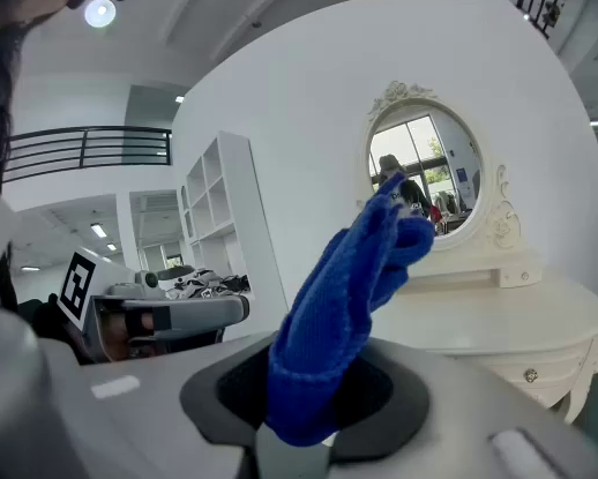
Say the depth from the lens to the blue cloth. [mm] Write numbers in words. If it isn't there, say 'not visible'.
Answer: sixty-five millimetres
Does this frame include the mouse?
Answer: no
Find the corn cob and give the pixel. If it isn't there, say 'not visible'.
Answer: not visible
